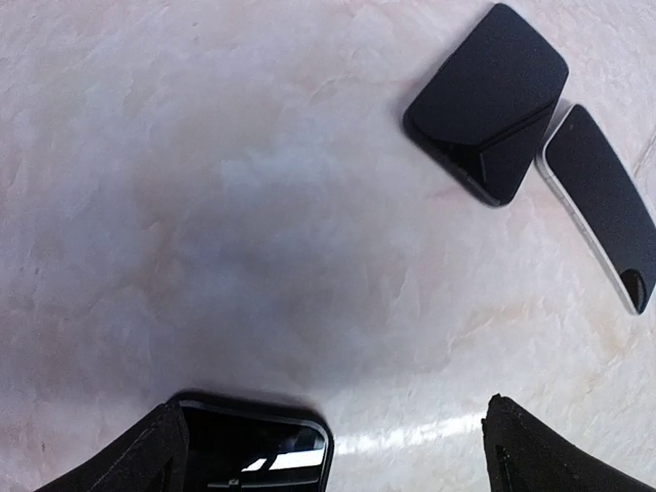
As seen in the photo, from the phone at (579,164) the gripper is off to the left.
From the camera's view, relative to the black case at (479,117), the phone is on the right.
